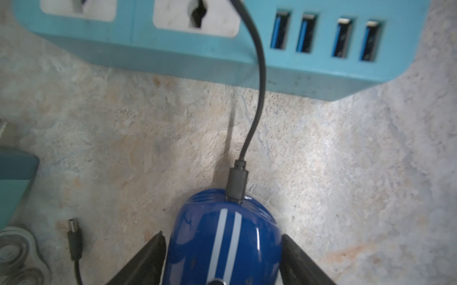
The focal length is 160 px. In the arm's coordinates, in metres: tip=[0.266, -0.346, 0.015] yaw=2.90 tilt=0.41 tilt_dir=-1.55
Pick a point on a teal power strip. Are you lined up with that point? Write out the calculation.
Teal power strip: at (338, 46)
Going straight down, the gripper lands at: (222, 239)
Gap right in the picture ≈ 0.047 m
Gap up in the picture ≈ 0.090 m
Picture right, in the arm's axes = (cos(yaw), sin(yaw)) = (cos(2.90), sin(2.90)) = (-0.971, 0.239)
Picture up, in the arm's axes = (-sin(yaw), cos(yaw)) = (-0.239, -0.971)
Move = gap right * picture right + gap up * picture up = 0.047 * (-0.971, 0.239) + 0.090 * (-0.239, -0.971) = (-0.067, -0.076) m
Goal = tip + move = (0.266, -0.346) + (-0.067, -0.076) = (0.199, -0.422) m
Distance to move = sqrt((-0.067)^2 + (-0.076)^2) = 0.101 m
Lined up (within 0.02 m)? 0.101 >= 0.02, so no
